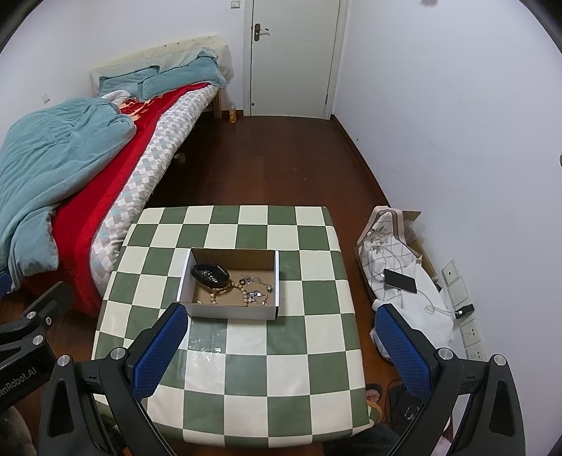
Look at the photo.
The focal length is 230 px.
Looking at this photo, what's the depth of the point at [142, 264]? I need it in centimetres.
About 47.5 centimetres
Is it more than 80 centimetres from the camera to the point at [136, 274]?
No
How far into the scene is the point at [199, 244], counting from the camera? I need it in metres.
About 0.528 metres
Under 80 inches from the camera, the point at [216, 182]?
Yes
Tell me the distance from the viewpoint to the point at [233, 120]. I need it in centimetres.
About 209.3 centimetres
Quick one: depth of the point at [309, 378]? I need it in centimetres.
About 34.2 centimetres
